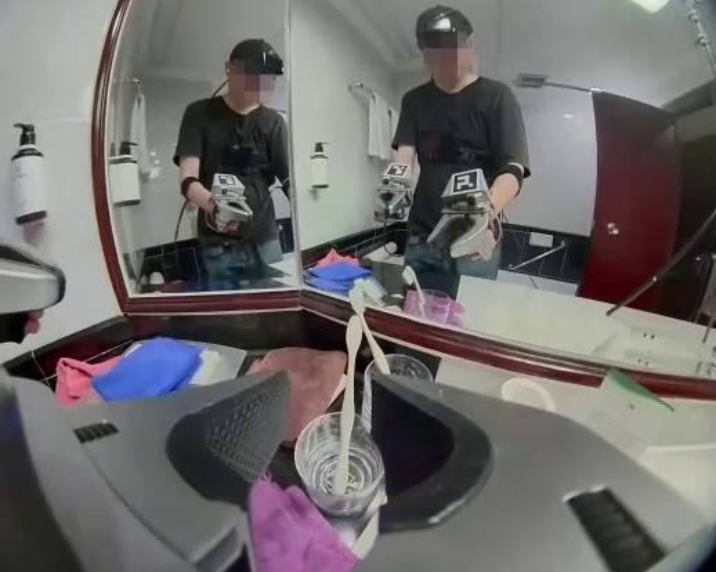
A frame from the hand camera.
Of the two, the point at column 183, row 274 and the point at column 172, row 353, the farther is the point at column 183, row 274.
Of the two, the point at column 437, row 201 and the point at column 355, row 147, the farther is the point at column 355, row 147.
Of the two, the point at column 502, row 347 and the point at column 524, row 289, the farther is the point at column 524, row 289.
Straight-line distance, the point at column 502, row 347 to the point at column 172, row 353: 0.454 metres.
In this image, the depth of the point at column 517, row 288 is roughly 0.660 metres.
